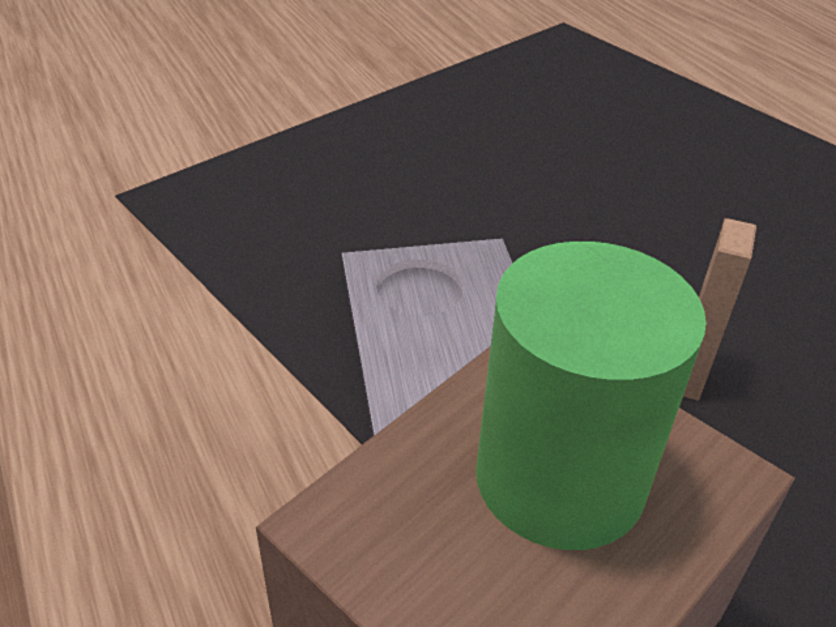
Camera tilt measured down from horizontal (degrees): 42 degrees
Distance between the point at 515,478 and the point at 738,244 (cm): 14.0 centimetres
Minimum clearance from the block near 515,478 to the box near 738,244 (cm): 6.9 centimetres
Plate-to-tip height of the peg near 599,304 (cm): 5.7 centimetres
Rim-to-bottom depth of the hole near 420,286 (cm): 0.5 centimetres
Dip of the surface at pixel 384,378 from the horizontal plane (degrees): 0 degrees
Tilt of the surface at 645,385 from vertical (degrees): 0 degrees
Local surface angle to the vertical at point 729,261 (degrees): 0 degrees
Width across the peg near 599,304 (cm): 4.2 centimetres
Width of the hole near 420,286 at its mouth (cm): 3.6 centimetres
